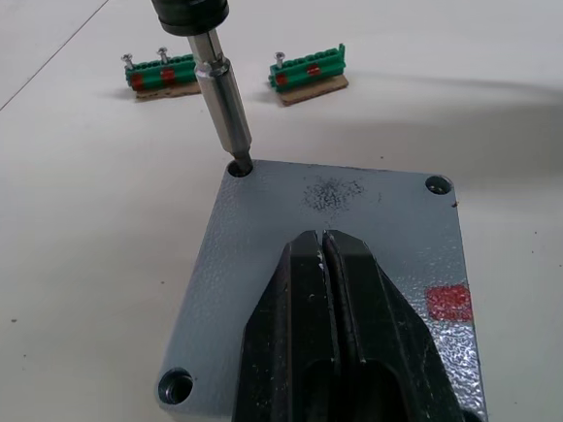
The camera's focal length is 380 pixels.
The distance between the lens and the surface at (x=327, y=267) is 9 cm.
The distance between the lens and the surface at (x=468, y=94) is 23 cm.
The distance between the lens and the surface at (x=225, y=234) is 11 cm.
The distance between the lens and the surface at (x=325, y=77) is 24 cm.
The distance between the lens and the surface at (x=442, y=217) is 11 cm.
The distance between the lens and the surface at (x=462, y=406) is 8 cm.
